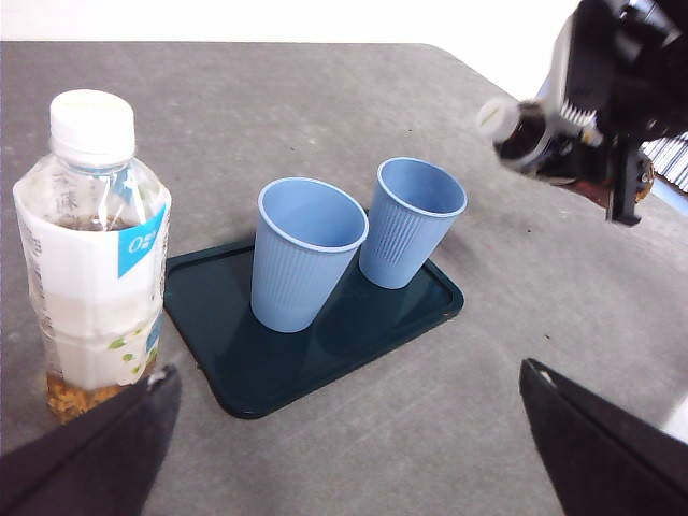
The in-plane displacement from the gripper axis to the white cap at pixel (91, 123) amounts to 100 mm left and 54 mm up.
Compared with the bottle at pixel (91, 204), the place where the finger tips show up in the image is lower.
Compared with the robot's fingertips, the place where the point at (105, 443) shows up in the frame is lower.
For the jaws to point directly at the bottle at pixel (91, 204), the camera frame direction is up.
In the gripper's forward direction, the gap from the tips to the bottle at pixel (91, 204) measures 92 mm.
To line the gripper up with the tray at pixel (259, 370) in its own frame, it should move 71 mm left and 138 mm down.
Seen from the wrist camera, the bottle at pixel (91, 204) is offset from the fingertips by 108 mm left.
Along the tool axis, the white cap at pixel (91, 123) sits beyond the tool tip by 88 mm.
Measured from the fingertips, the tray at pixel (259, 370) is 263 mm away.
